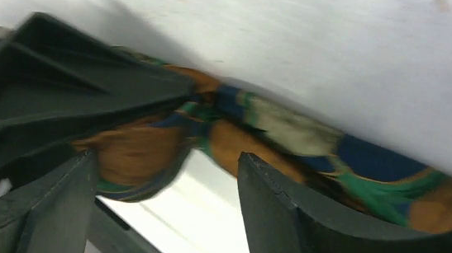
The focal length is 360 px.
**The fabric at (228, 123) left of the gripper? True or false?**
false

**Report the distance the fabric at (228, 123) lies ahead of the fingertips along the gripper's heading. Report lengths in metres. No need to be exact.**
0.03 metres

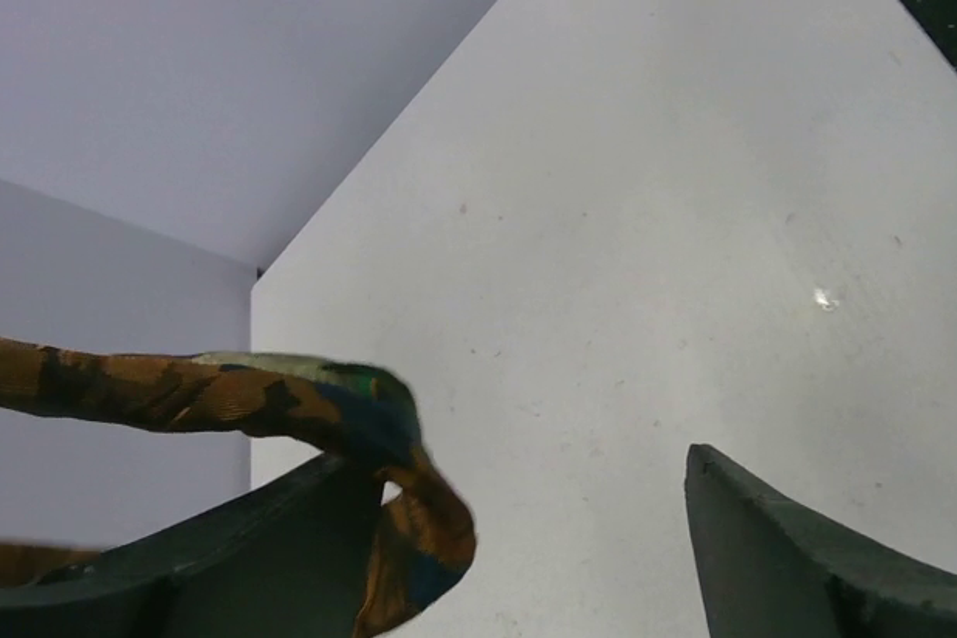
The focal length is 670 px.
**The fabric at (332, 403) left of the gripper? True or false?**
true

